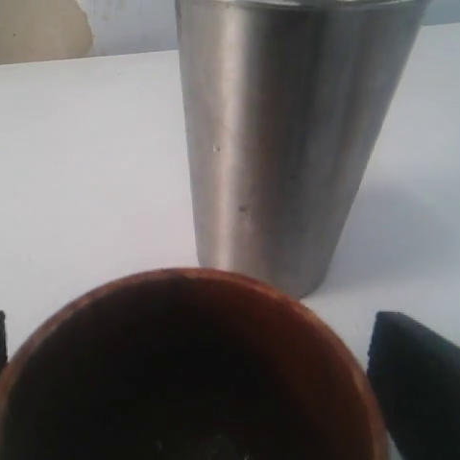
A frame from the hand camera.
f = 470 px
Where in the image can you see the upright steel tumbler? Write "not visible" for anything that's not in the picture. x=287, y=143
